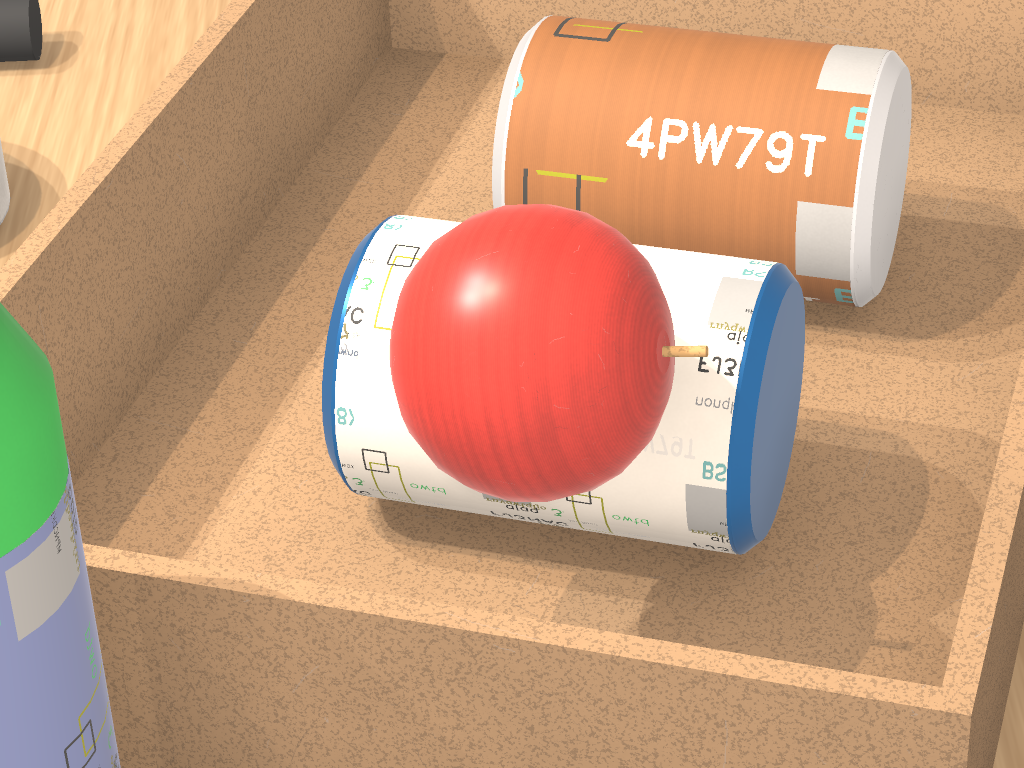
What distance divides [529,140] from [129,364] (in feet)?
0.423

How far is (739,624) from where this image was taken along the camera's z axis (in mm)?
627

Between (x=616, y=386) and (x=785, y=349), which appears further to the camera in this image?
(x=785, y=349)

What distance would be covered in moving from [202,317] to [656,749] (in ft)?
0.906

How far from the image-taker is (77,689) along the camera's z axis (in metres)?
0.503

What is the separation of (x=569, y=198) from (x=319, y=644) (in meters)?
0.222

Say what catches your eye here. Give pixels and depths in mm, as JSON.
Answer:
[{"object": "can", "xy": [714, 144], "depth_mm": 704}]

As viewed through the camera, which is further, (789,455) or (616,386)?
(789,455)

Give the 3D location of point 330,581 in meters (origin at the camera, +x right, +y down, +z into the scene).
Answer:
(-0.046, 0.050, 0.647)

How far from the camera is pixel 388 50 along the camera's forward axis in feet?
2.907

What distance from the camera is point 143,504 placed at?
2.220 ft

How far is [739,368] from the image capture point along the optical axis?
23.77 inches

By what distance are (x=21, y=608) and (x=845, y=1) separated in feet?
1.433

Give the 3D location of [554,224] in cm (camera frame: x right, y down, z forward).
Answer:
(0.9, -3.5, 56.2)

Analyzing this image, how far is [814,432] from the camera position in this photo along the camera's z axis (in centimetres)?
69.2

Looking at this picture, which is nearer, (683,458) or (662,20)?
(683,458)

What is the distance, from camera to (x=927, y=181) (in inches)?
31.50

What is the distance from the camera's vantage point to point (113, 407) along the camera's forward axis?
703 mm
